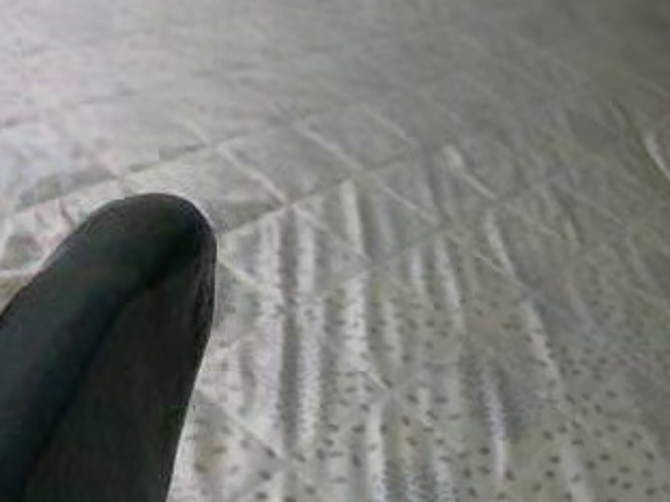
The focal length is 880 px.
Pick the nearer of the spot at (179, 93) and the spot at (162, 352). spot at (162, 352)
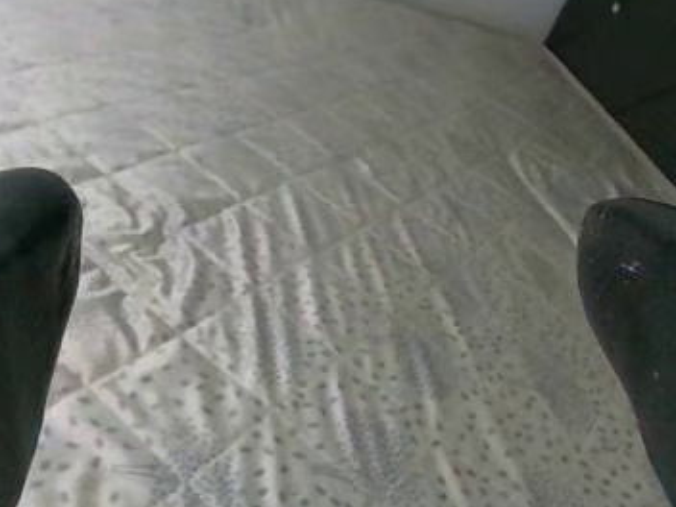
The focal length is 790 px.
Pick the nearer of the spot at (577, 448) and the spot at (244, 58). spot at (577, 448)
